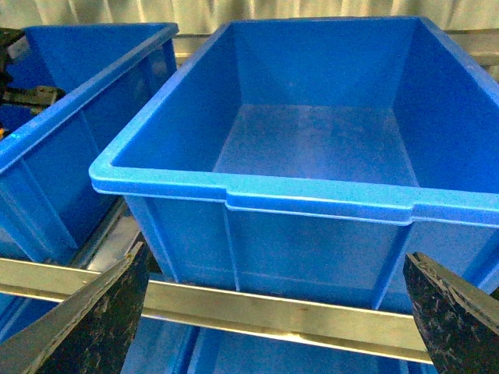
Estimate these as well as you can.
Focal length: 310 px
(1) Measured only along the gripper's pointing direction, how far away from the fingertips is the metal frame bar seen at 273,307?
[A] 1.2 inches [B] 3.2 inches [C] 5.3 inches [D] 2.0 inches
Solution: C
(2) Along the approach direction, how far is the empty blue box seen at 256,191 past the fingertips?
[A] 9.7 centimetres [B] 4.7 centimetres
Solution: A
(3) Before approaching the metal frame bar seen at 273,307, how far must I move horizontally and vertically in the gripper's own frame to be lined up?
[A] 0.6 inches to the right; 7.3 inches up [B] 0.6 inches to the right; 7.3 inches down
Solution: B
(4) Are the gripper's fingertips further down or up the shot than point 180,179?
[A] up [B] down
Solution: B
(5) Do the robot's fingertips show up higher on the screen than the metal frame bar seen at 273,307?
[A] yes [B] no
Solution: A
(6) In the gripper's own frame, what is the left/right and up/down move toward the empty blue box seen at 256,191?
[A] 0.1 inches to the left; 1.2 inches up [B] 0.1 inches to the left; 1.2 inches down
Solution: B
